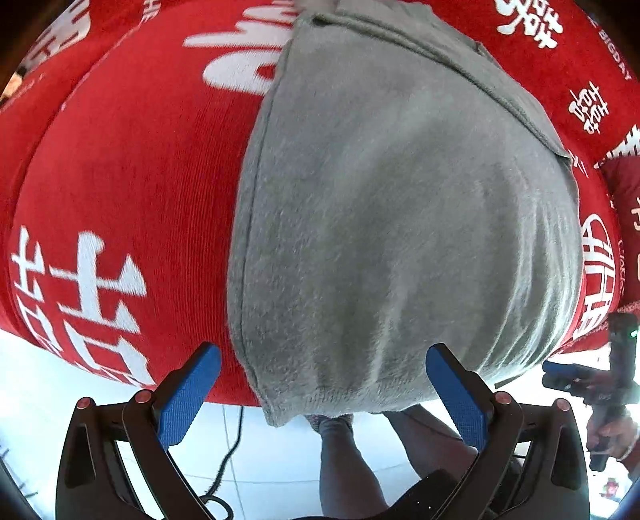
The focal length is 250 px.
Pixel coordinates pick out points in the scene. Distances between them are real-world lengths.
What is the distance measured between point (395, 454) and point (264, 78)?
1330 millimetres

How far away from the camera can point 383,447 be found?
884 mm

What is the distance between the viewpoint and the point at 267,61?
0.429ft

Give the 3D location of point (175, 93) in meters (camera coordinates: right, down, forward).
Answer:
(-0.103, -0.125, 0.117)

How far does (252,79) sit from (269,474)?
46.87 inches

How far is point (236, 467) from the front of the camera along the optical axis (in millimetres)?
733

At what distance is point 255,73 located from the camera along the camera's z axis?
0.130 meters

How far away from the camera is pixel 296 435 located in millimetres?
796

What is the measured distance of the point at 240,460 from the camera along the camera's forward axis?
0.738 meters

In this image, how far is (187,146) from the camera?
0.402 feet

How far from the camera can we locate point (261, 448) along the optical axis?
2.491ft

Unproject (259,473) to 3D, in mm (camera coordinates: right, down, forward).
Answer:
(-258, 849, 754)

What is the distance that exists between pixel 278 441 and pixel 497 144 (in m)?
1.044

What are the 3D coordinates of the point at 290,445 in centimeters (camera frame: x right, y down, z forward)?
(-12.0, 68.4, 78.9)

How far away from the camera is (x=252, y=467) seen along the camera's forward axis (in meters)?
0.747
